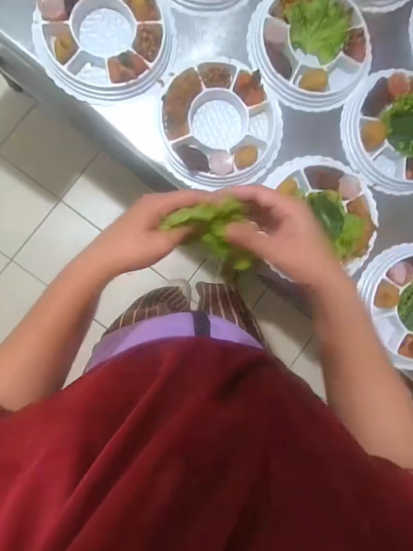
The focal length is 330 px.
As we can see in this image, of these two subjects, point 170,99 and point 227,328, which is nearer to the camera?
point 227,328

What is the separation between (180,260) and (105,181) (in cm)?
43.4

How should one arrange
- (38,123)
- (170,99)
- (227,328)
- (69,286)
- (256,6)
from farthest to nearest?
1. (38,123)
2. (256,6)
3. (170,99)
4. (227,328)
5. (69,286)

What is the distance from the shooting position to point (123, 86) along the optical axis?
53.6 cm

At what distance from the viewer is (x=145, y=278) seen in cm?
130.0

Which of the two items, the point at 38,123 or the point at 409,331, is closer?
the point at 409,331

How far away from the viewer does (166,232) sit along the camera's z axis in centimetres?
29.6

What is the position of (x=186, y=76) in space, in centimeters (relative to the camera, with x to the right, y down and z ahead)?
(-3.4, -33.4, 54.2)

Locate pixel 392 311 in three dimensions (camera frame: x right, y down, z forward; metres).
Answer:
(0.335, 0.064, 0.593)

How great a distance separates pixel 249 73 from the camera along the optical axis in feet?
1.800

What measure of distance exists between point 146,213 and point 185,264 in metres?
1.076

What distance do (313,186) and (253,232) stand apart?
0.334m

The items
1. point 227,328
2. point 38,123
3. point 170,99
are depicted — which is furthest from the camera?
point 38,123

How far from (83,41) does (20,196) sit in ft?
3.138

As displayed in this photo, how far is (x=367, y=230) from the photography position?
56.7cm

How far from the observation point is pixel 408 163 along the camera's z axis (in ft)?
1.957

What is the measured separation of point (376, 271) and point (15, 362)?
1.890 feet

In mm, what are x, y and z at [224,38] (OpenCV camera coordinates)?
(33, -427, 582)

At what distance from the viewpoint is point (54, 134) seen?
1.241m

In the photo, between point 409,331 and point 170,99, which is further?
point 409,331

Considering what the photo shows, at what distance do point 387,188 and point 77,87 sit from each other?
57.4 centimetres

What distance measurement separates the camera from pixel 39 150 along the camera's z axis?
50.01 inches

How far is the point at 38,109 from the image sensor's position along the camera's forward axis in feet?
3.959
